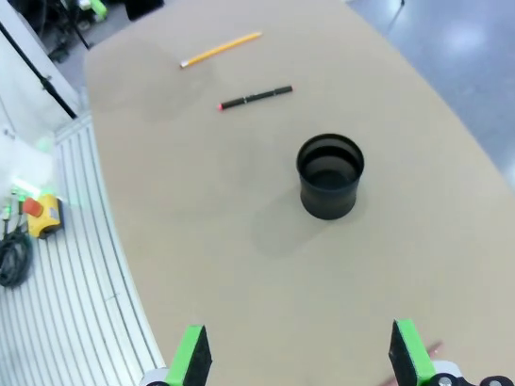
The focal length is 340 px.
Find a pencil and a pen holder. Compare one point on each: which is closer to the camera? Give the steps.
Pencil: at (251, 37), depth ≈ 61.7 cm
Pen holder: at (328, 160), depth ≈ 47.7 cm
Compare the depths: 47.7 < 61.7
Closer to the camera: pen holder
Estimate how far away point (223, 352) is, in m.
0.45
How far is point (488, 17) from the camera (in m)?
1.90
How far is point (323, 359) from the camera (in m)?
0.43
